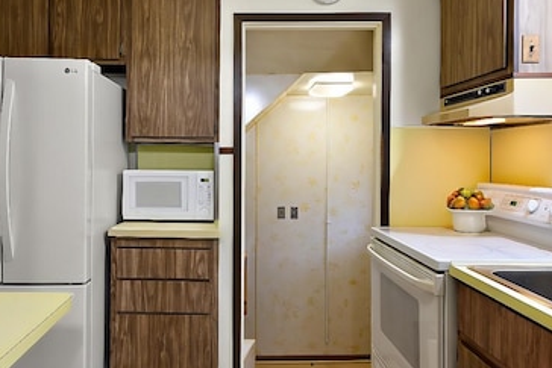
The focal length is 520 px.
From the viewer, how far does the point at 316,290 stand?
476 cm

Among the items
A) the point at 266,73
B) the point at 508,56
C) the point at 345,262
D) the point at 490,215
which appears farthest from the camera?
the point at 345,262

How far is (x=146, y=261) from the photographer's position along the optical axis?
273 cm

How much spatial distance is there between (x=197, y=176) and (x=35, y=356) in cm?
123

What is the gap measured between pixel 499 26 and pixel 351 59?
5.77ft

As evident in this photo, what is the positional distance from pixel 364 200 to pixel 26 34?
3111 mm

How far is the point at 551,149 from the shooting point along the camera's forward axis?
7.91ft

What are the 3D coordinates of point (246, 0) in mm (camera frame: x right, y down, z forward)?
(-171, -1045, 2920)

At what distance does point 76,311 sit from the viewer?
7.92 ft

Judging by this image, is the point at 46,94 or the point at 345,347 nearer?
the point at 46,94

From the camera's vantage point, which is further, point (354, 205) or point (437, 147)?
point (354, 205)

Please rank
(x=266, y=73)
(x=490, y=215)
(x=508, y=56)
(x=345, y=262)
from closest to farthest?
(x=508, y=56) → (x=490, y=215) → (x=266, y=73) → (x=345, y=262)

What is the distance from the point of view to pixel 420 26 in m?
2.97

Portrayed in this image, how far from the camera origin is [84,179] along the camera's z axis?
2.38m

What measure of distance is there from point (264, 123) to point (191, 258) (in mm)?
2191

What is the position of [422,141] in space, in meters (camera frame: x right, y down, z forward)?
(0.82, -0.24, 3.00)

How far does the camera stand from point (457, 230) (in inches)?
109

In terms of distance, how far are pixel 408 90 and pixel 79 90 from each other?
1.77m

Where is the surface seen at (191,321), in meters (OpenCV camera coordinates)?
(-0.45, 0.73, 2.77)

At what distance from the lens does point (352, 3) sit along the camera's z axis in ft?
9.67

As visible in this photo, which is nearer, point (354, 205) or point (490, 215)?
point (490, 215)

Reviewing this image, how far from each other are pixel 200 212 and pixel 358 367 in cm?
245

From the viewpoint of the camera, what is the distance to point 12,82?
89.3 inches
